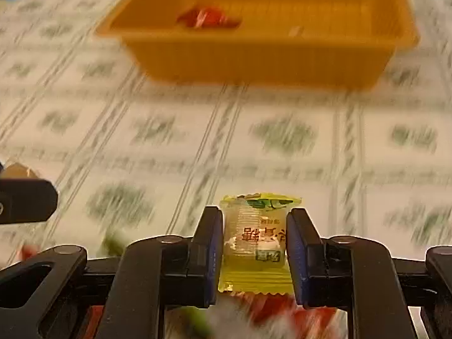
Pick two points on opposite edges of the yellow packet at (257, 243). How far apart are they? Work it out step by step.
True size ~ 3.0 cm
Edges: (255, 292), (261, 193)
Size in the image = sqrt((261 - 255)**2 + (292 - 193)**2) = 99 px
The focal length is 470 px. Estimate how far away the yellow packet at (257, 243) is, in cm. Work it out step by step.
Distance from the camera = focal length * true size / size in the image = 470 * 3.0 / 99 = 14.2 cm
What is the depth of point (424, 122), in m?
0.357
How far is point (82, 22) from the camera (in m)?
0.564
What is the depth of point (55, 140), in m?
0.372
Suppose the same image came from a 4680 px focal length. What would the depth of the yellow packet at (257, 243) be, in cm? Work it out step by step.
Distance from the camera = focal length * true size / size in the image = 4680 * 3.0 / 99 = 141.8 cm
